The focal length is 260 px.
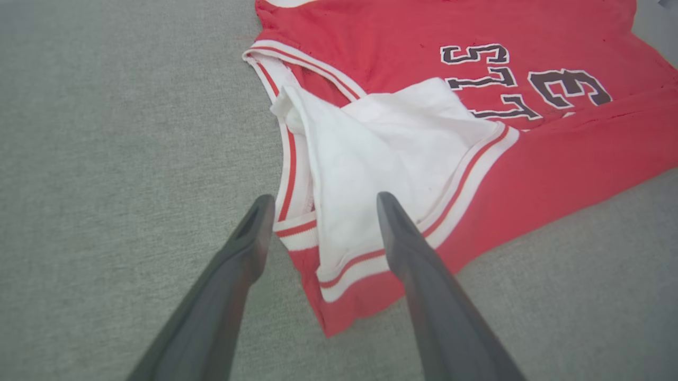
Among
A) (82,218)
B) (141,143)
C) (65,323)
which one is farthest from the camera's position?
(141,143)

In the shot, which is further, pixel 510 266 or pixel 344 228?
pixel 510 266

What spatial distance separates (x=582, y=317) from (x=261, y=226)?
0.199 meters

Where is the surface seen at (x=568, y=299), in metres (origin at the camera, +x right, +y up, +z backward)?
(0.142, -0.075, -0.153)

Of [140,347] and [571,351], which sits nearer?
[140,347]

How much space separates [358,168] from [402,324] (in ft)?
0.290

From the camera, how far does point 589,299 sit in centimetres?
15.5

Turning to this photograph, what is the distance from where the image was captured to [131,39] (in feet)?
0.695

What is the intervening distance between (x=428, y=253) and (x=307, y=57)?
18.2 centimetres

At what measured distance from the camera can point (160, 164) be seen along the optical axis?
15.9cm

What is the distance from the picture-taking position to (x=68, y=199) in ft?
0.475

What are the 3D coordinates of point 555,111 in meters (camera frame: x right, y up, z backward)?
(0.175, 0.055, -0.205)

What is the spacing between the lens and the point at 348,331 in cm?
13.4

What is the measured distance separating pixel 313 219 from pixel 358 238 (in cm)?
2.6

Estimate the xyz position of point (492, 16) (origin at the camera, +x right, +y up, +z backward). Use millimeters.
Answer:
(161, 173, -268)

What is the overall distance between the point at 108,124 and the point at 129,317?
0.417ft

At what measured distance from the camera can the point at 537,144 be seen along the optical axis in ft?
0.599

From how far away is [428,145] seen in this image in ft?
0.552

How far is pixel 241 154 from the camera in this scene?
0.167 metres

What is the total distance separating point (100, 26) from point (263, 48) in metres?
0.163

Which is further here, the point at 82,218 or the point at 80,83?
the point at 80,83

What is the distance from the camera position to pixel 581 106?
0.697ft

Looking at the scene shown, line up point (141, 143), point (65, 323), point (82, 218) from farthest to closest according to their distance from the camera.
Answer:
point (141, 143)
point (82, 218)
point (65, 323)
